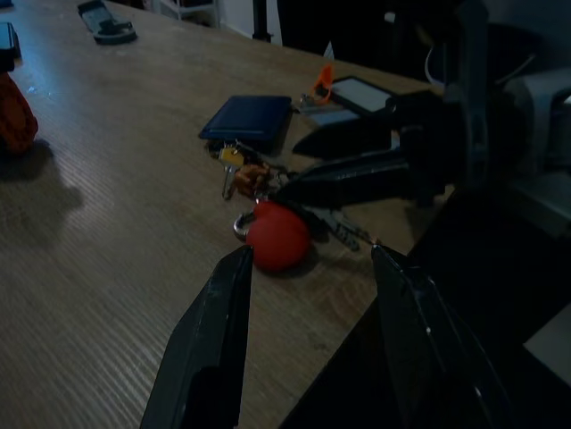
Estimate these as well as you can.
For this image, is pixel <93, 19> less than 28 cm away from the camera? Nope.
Pixel <166, 81> or pixel <326, 121>, farther from camera? Pixel <166, 81>.
What's the camera depth reading for pixel <169, 178>, in cm? 30.5 cm.
Give me the range from the camera to pixel <230, 94>. Measure in cm. 44.1 cm.
